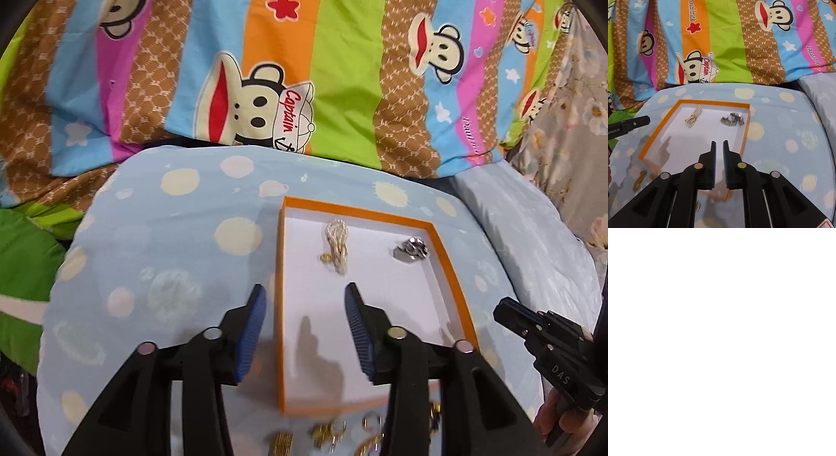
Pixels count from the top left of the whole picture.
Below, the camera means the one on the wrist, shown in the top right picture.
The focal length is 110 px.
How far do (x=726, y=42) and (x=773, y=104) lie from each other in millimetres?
319

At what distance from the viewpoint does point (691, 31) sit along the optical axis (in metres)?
0.38

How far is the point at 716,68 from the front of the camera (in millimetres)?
447

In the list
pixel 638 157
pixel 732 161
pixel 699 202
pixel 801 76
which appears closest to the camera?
pixel 732 161

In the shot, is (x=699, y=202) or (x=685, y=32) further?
(x=685, y=32)

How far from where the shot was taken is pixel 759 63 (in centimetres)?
37.1

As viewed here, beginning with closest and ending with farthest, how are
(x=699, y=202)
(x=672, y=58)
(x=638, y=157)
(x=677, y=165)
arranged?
(x=699, y=202), (x=677, y=165), (x=638, y=157), (x=672, y=58)

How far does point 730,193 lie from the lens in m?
0.14

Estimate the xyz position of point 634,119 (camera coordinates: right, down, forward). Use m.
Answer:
(-0.155, 0.009, 0.148)

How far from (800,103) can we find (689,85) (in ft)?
1.35

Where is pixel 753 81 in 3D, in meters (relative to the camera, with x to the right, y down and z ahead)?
(0.124, -0.129, 0.403)

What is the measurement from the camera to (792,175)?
14.1 centimetres

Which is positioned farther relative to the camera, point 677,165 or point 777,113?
point 777,113

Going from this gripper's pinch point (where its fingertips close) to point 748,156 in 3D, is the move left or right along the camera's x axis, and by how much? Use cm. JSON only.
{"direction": "right", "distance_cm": 5.3}

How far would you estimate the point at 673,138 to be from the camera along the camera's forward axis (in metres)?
0.24

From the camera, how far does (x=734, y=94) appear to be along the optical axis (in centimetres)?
33.0

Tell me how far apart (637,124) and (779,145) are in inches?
10.87

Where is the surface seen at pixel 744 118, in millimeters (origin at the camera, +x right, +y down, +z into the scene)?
(53, 11, 251)

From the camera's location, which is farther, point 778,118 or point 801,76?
point 801,76

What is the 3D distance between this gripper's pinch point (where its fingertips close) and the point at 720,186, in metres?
0.09

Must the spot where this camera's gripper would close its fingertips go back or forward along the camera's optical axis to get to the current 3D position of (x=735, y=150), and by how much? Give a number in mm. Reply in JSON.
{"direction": "forward", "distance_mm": 72}

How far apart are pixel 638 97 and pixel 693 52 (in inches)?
16.87

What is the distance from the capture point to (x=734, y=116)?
0.25 m

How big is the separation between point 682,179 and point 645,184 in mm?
212

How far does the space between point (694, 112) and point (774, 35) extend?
46.4 centimetres

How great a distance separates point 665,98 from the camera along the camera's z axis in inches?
15.37

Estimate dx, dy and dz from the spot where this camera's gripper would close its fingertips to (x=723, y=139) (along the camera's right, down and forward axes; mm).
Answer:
(5, 13, 96)
